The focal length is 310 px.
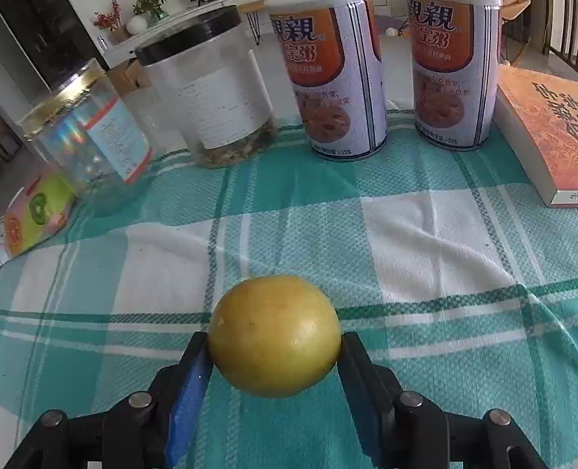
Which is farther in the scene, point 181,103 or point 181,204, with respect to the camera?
point 181,204

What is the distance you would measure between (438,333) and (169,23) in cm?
266.2

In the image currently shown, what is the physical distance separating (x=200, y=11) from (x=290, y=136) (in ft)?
7.789

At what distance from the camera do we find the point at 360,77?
16.4cm

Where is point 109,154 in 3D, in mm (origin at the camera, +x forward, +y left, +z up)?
(223, 148, 70)

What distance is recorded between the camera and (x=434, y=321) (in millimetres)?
136

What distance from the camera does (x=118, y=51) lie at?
205.0cm

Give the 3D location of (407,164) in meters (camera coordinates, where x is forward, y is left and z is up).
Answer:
(0.201, -0.081, 0.049)

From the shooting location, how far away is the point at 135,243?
0.220 m

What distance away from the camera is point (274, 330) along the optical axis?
0.090m

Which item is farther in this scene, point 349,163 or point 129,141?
point 129,141

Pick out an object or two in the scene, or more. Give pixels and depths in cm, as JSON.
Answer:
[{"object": "round yellow fruit", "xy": [275, 336], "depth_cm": 8.9}]

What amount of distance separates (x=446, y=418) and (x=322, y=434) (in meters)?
0.076

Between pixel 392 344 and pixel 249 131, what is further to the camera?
pixel 249 131

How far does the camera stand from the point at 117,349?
0.168 m

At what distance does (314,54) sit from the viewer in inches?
6.11

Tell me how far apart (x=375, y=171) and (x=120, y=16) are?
2.910m

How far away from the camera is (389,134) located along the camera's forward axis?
0.224 m
